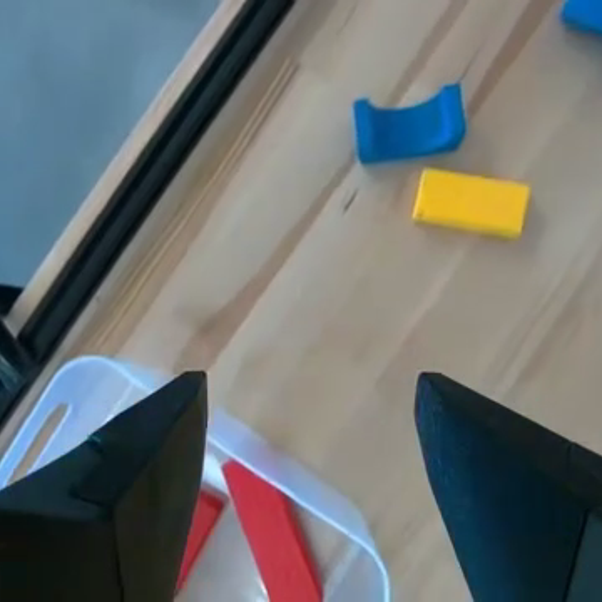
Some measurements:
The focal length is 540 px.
If this picture were rotated 180 degrees, would the red bar block at pixel (273, 534) end up to the right or left of the yellow block at pixel (477, 203)? Answer: right
If the red bar block at pixel (273, 534) should be pushed toward the yellow block at pixel (477, 203), do the fingers go on its right or left side in the camera image? Answer: left
